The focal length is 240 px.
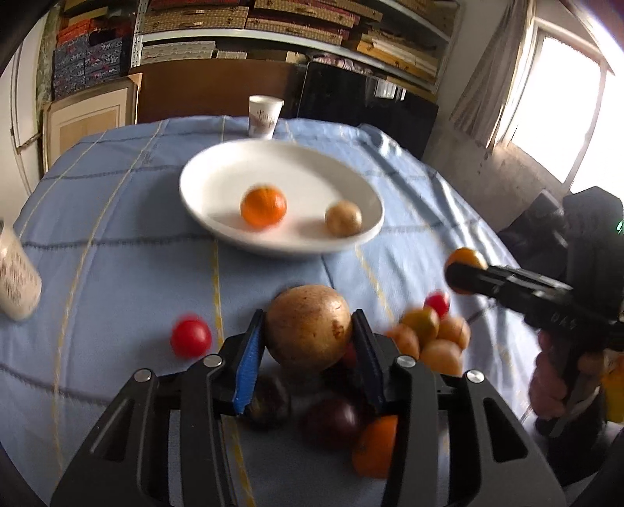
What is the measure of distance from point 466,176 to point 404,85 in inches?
28.81

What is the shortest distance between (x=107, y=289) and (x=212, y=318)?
0.112 metres

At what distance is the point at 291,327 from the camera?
101mm

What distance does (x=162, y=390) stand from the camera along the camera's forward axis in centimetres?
6.3

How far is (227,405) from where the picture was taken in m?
0.062

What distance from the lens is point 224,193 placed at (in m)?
0.285

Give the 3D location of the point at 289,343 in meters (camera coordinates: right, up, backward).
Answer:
(-0.009, -0.037, -0.100)

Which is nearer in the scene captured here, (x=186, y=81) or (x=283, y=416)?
(x=283, y=416)

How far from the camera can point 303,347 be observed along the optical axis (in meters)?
0.099

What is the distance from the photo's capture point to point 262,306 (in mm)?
199

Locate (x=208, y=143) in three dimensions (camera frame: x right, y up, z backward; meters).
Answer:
(-0.193, 0.219, -0.396)

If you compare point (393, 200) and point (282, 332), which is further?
point (393, 200)

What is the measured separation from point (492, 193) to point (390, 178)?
1.214 metres

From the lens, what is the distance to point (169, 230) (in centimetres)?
23.0

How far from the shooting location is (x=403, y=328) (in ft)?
0.574

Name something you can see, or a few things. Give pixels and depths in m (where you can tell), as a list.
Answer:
- blue tablecloth (116,242): 0.199 m
- paper cup (265,116): 0.417 m
- white plate (218,171): 0.303 m
- window (562,116)

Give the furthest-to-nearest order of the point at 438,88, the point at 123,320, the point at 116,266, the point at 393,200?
the point at 438,88, the point at 393,200, the point at 116,266, the point at 123,320

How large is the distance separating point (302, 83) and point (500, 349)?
4.394 feet
